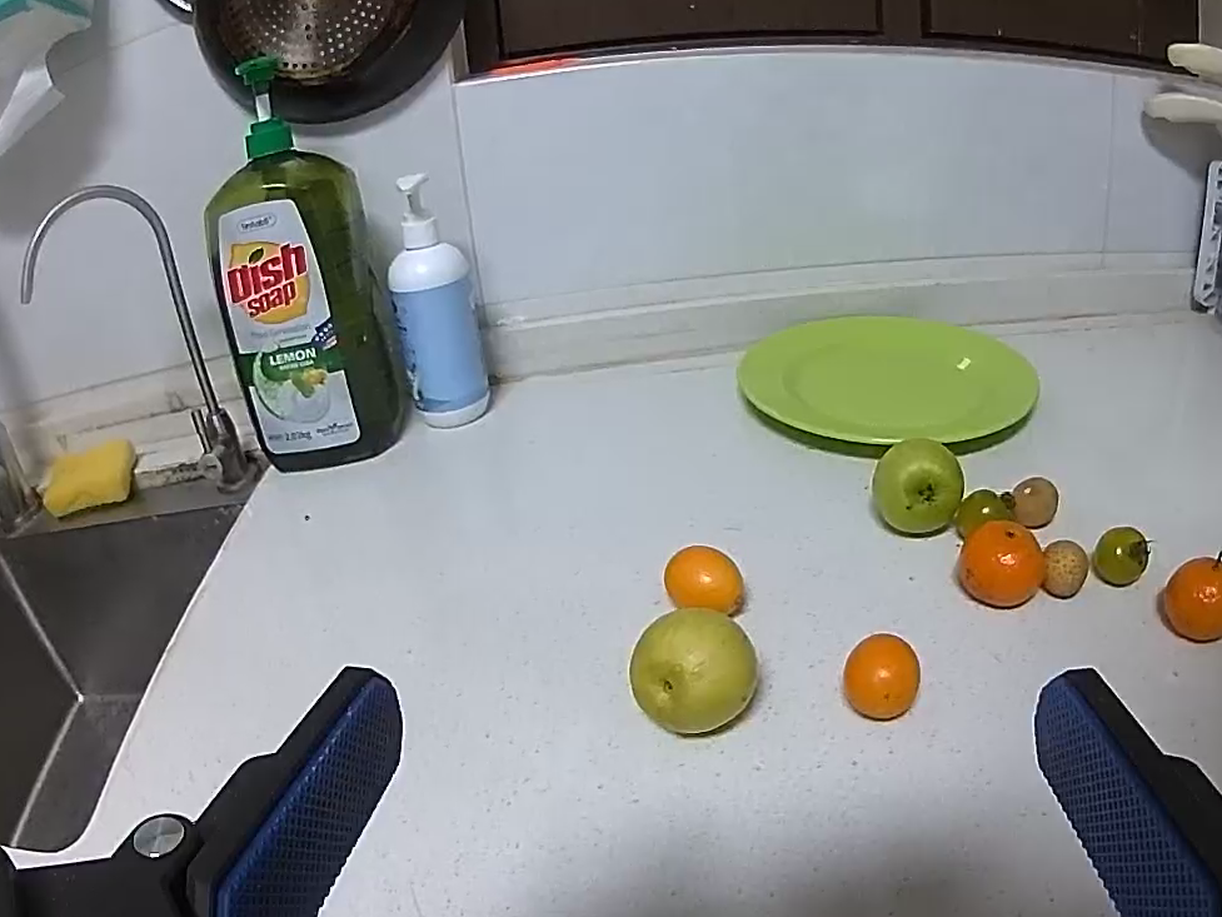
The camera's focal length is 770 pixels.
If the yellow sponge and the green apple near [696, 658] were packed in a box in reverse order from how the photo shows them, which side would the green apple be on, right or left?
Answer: left
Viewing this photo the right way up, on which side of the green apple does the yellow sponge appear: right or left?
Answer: left
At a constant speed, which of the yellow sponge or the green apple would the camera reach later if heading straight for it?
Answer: the yellow sponge
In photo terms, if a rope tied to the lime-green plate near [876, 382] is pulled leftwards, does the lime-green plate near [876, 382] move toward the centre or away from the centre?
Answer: toward the centre
